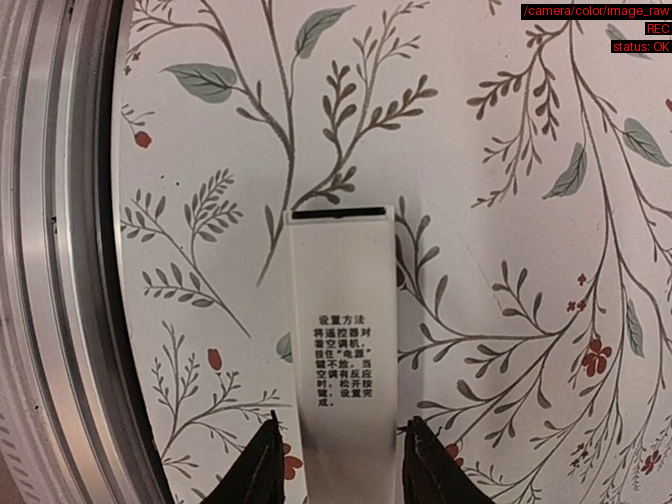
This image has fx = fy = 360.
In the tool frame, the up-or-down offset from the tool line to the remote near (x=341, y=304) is 4 centimetres up.
